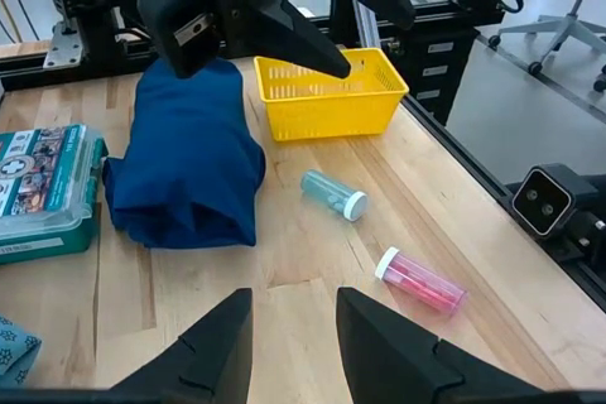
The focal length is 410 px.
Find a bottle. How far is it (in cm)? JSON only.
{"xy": [347, 201], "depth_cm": 35.3}
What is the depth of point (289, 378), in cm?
27.0
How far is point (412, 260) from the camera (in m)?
0.312
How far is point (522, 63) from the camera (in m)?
2.351
